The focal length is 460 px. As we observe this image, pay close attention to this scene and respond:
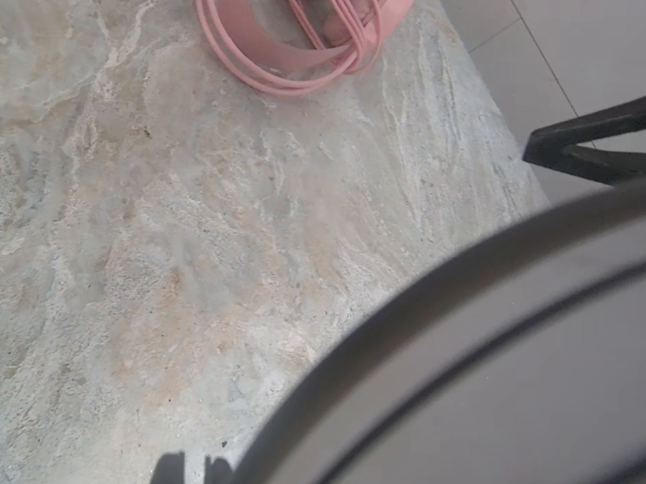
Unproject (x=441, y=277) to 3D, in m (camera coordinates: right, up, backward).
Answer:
(0.013, -0.004, -0.064)

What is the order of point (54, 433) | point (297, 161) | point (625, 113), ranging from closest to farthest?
point (625, 113)
point (54, 433)
point (297, 161)

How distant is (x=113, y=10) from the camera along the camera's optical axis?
1.190ft

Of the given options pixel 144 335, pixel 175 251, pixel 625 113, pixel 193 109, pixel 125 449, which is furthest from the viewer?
pixel 193 109

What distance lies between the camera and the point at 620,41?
689mm

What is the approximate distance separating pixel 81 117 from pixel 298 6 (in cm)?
27.7

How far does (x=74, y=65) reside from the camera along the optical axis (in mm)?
327

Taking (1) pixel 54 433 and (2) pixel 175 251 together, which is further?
(2) pixel 175 251

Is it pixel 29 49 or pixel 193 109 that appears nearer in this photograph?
pixel 29 49

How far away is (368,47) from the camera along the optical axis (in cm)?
48.0

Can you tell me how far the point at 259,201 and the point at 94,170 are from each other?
0.493 ft

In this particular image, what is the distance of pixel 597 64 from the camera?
0.710 meters

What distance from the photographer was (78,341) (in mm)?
286

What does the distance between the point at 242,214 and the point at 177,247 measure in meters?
0.071

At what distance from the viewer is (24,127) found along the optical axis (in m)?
0.290

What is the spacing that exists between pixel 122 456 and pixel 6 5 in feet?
1.078

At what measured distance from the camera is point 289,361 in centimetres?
39.7

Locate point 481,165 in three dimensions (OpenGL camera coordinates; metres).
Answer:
(0.185, 0.092, -0.658)

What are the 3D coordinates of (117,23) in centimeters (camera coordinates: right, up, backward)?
(-17.7, 17.9, -36.2)

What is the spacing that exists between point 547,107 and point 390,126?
0.308 meters

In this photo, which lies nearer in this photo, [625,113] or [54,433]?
[625,113]

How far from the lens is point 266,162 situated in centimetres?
43.2

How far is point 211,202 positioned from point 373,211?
0.188 metres
